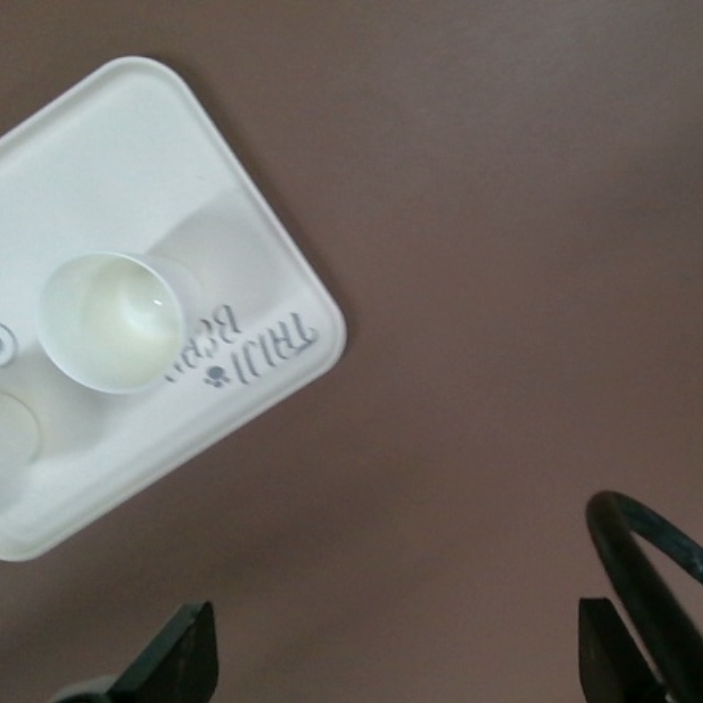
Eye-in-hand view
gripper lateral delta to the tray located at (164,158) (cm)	15.4 left
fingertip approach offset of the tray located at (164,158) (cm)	23.6
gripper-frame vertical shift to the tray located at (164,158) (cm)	17.3 up
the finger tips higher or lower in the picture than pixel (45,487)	lower
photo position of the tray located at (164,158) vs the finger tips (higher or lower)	higher
